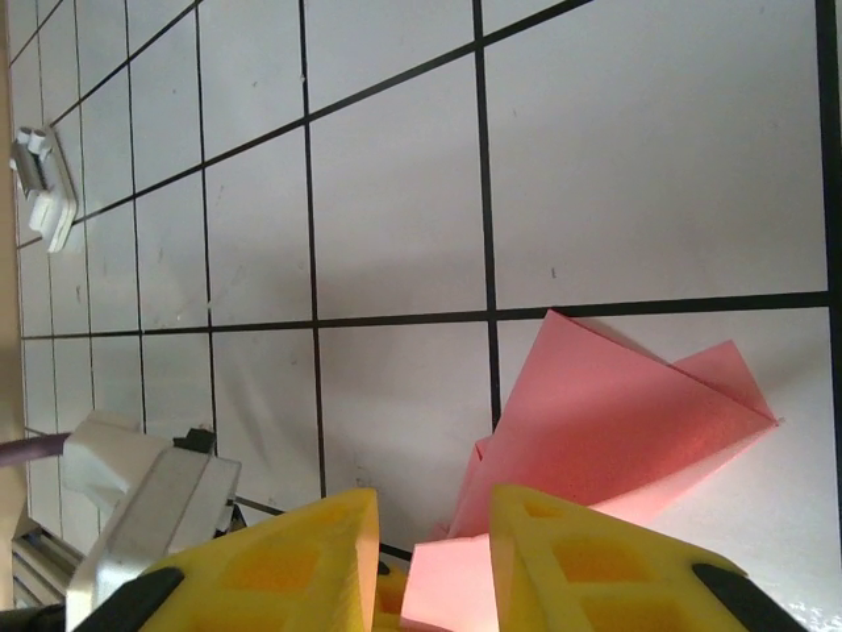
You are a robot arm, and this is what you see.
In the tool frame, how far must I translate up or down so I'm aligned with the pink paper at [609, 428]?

30 millimeters down

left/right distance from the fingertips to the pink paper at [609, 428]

57 millimeters to the right

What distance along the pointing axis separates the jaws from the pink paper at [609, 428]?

63 millimeters

